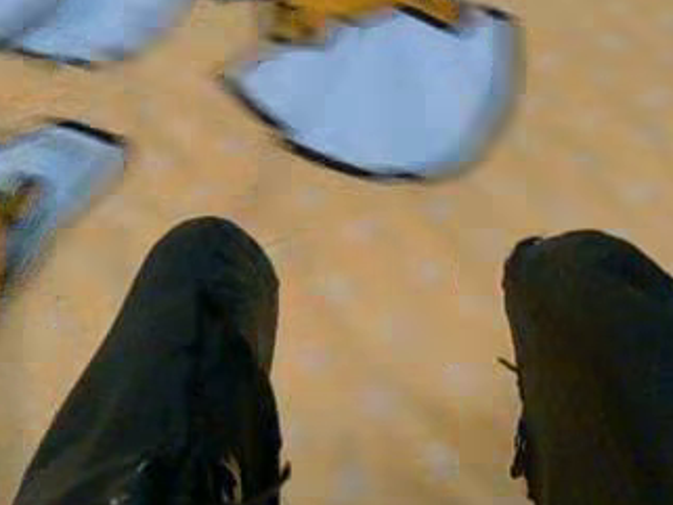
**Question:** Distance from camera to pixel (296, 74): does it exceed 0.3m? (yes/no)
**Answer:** yes

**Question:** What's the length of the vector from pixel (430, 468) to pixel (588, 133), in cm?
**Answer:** Somewhere around 15.0cm.

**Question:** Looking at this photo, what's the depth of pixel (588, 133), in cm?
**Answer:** The depth is 33.5cm.

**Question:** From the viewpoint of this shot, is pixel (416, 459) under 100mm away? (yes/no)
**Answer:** no

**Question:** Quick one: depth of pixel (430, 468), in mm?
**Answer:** The camera is 268mm from pixel (430, 468).

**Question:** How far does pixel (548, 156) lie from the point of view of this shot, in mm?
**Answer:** It's 329mm away.

